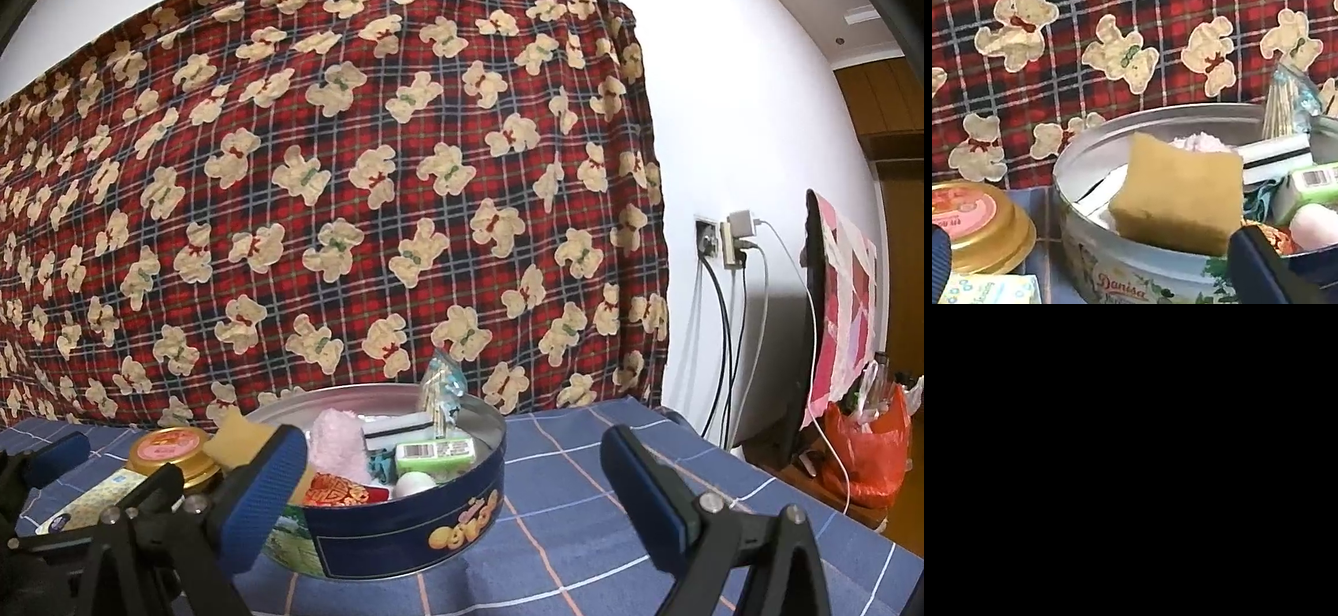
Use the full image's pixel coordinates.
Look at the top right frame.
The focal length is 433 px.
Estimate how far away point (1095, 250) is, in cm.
22.9
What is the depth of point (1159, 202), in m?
0.185
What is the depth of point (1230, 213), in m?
0.176
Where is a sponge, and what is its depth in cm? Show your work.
Pixel: (1178, 204)
Endpoints: (1125, 178), (1243, 202)
Apparent size = √((1243 − 1125)² + (202 − 178)²) = 120 px
Physical size ≈ 5.5 cm
Depth = focal length × physical size / apparent size = 433 × 5.5 / 120 = 19.8 cm
